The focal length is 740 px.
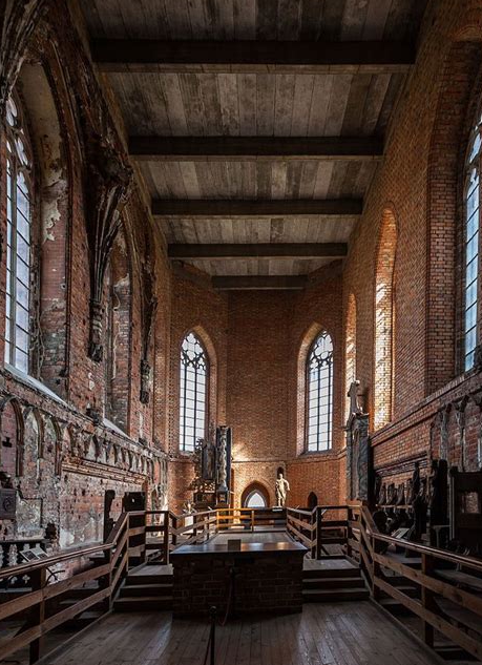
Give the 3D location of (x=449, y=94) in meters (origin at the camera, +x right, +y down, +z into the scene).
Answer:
(3.02, -3.45, 10.73)

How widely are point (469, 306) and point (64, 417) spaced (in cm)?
602

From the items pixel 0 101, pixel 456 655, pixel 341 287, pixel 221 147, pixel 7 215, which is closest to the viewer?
pixel 456 655

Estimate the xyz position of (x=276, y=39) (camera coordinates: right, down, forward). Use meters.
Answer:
(0.58, -4.80, 12.15)

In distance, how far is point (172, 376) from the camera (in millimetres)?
23363

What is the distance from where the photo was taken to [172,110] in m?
14.4

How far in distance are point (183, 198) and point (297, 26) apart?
7.27m

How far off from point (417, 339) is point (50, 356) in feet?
18.5

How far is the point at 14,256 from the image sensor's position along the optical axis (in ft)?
33.2

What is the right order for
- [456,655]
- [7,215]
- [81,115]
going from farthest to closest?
[81,115] → [7,215] → [456,655]

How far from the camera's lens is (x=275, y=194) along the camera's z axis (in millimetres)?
18297

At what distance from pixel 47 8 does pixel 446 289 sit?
22.2ft

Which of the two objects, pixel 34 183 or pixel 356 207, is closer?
pixel 34 183

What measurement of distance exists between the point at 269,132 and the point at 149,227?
460 centimetres

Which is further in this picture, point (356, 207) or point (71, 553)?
point (356, 207)

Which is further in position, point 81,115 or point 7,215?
point 81,115

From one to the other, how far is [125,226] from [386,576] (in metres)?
9.30

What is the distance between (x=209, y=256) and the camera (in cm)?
2171

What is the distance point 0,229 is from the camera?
8221mm

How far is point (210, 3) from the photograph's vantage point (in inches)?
444

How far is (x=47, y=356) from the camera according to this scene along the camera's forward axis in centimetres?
1093

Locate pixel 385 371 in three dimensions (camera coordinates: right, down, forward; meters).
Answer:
(3.13, 0.84, 16.00)

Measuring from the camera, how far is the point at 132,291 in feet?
55.5
